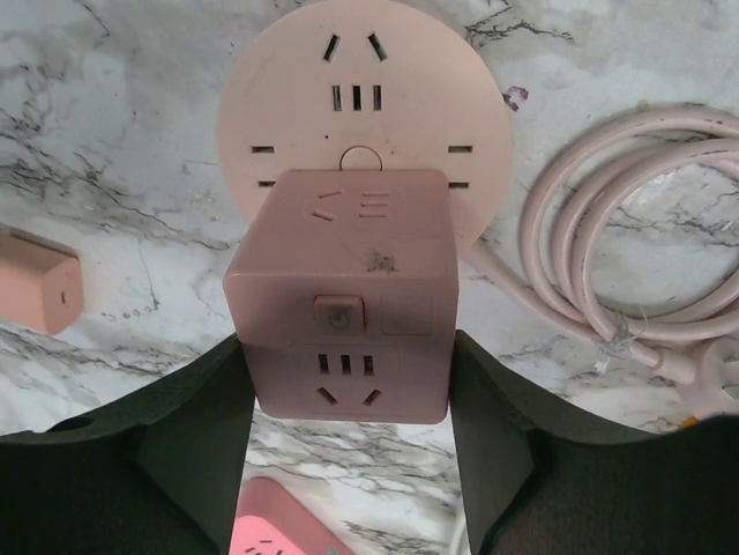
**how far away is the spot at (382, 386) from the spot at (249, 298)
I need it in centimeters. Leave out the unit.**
4.5

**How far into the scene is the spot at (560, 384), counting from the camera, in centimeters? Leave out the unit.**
22.7

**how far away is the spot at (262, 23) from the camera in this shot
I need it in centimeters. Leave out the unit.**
16.9

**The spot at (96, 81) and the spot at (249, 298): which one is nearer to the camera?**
spot at (249, 298)

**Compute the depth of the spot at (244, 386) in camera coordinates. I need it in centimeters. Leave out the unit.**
13.3

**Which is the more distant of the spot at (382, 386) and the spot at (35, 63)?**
spot at (35, 63)

